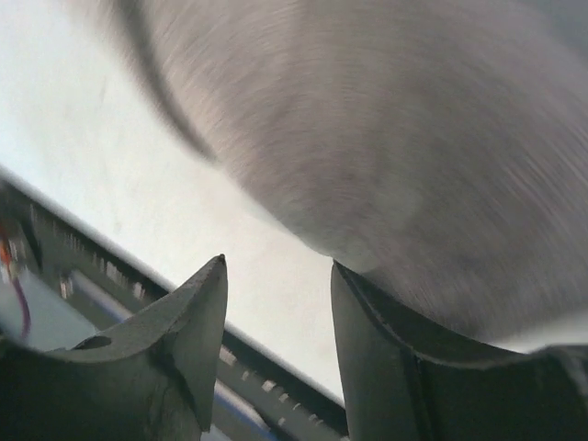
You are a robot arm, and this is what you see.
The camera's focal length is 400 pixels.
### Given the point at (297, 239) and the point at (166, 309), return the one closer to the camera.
The point at (166, 309) is closer to the camera.

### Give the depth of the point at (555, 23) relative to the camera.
Roughly 8.1 cm.

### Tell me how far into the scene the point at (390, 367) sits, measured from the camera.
It's 7.3 cm away.

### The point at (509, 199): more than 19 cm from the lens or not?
No

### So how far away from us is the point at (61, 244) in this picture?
About 31.3 cm from the camera.

